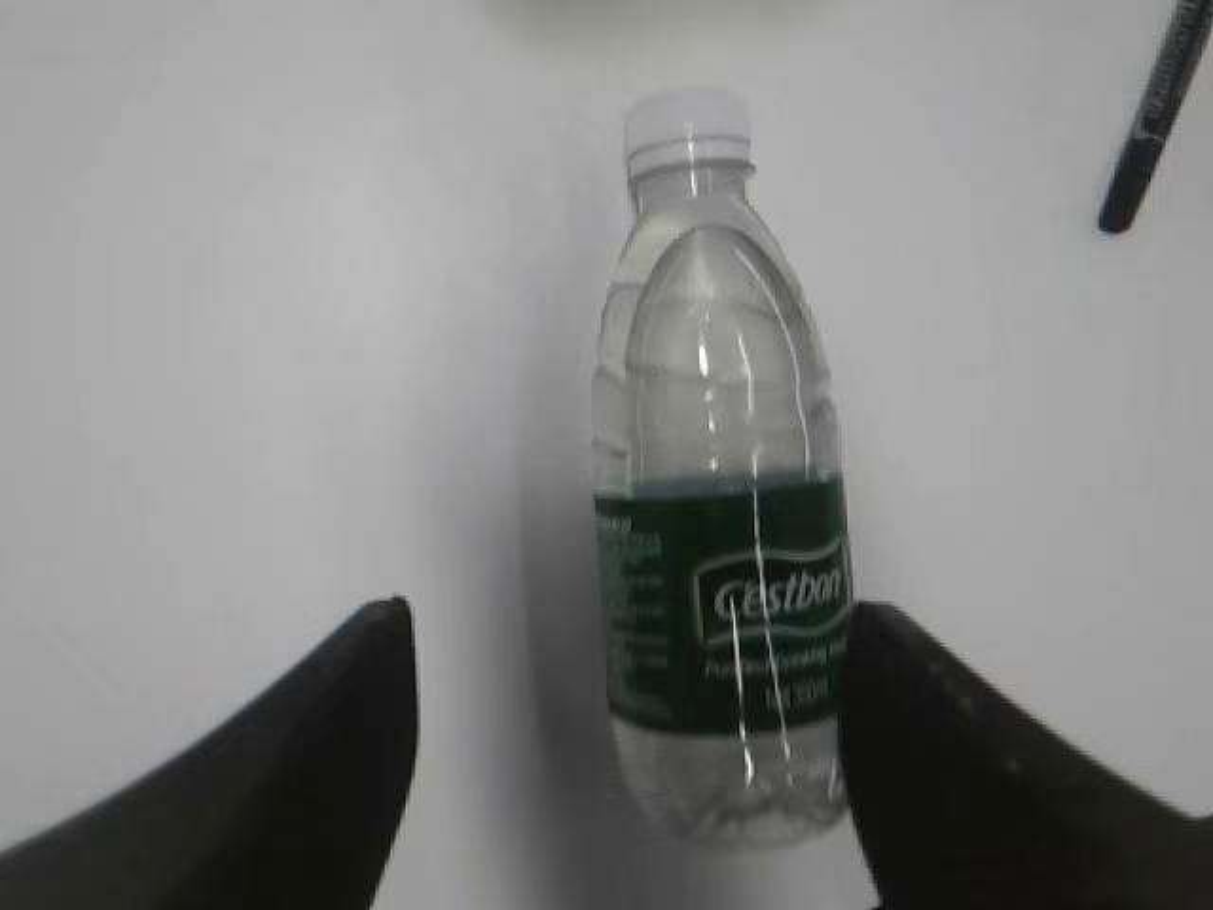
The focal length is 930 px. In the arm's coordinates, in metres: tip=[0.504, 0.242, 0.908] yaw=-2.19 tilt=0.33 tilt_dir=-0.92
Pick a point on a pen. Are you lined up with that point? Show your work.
Pen: at (1151, 120)
Where the gripper would land: (568, 511)
Gap right in the picture ≈ 0.164 m
Gap up in the picture ≈ 0.109 m
Picture right, in the arm's axes = (cos(yaw), sin(yaw)) = (cos(-2.19), sin(-2.19)) = (-0.580, -0.814)
Picture up, in the arm's axes = (-sin(yaw), cos(yaw)) = (0.814, -0.580)
Move = gap right × picture right + gap up × picture up = 0.164 × (-0.580, -0.814) + 0.109 × (0.814, -0.580) = (-0.006, -0.197) m
Goal = tip + move = (0.504, 0.242) + (-0.006, -0.197) = (0.498, 0.045) m
Length of the move = √((-0.006)² + (-0.197)²) = 0.197 m
Lined up (within 0.02 m)? 0.197 ≥ 0.02, so no
